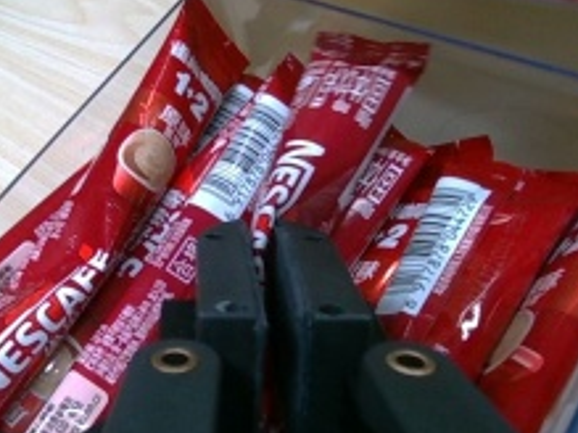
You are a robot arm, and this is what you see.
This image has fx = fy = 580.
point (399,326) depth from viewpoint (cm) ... 10
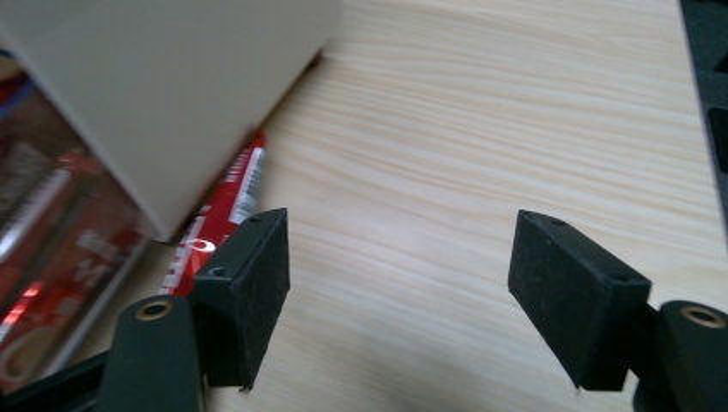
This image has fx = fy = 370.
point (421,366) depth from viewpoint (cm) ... 12
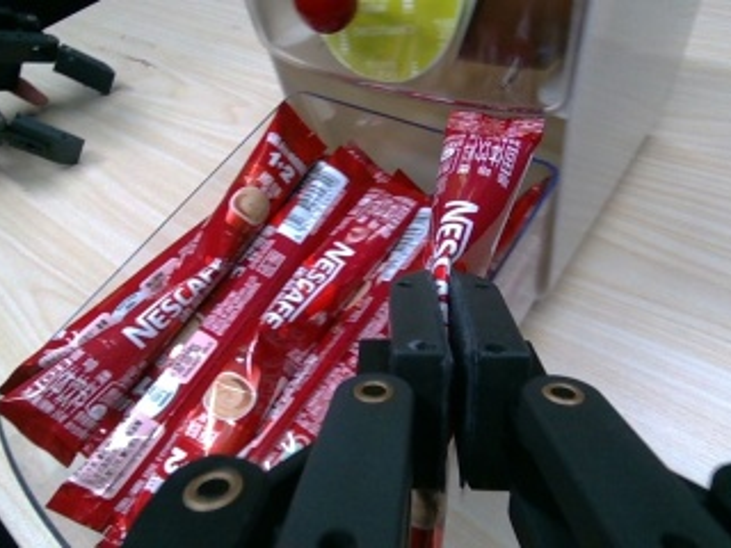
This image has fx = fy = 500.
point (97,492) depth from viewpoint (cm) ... 15
